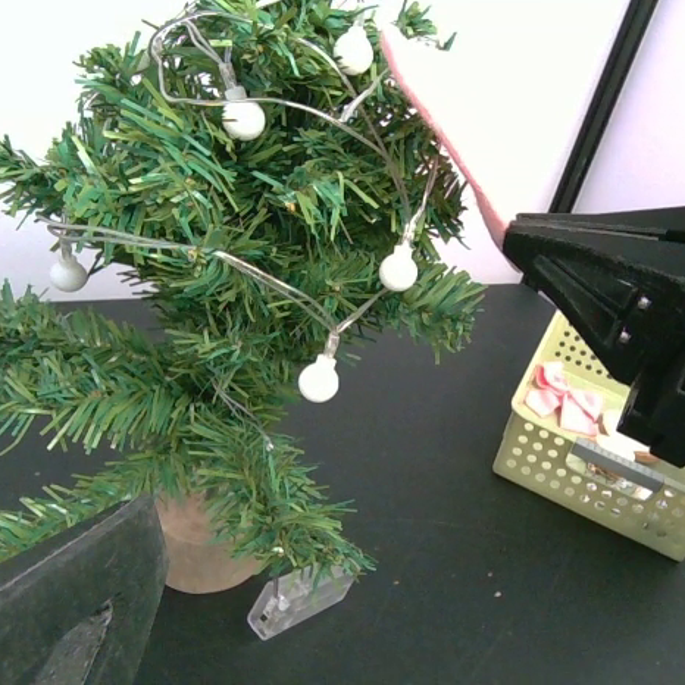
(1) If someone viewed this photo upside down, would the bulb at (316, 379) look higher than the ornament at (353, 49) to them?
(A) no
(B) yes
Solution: (B)
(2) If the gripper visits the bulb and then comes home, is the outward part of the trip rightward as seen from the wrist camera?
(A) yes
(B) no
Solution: (B)
